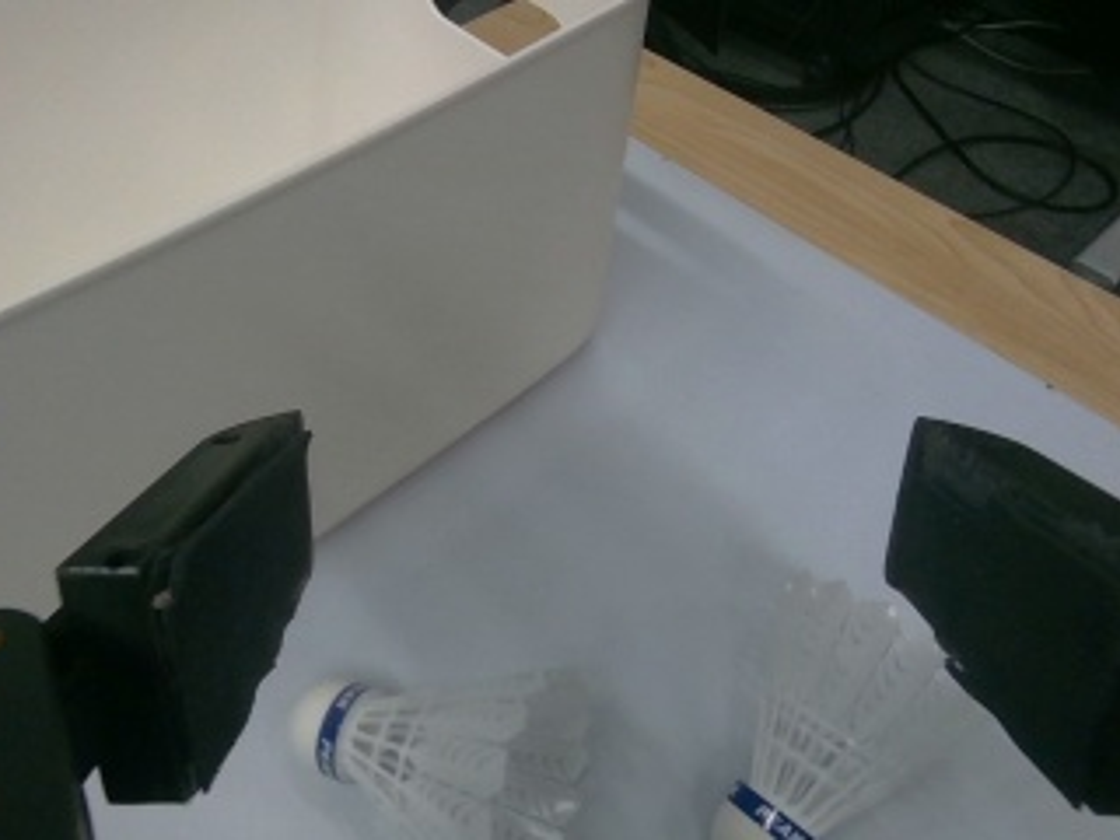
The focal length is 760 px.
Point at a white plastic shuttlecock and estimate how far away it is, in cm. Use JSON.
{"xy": [467, 757], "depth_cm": 17.4}
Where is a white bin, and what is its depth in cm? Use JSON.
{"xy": [134, 176], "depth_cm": 30.7}
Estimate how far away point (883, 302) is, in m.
0.324
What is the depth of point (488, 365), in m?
0.252
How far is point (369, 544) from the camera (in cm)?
26.0
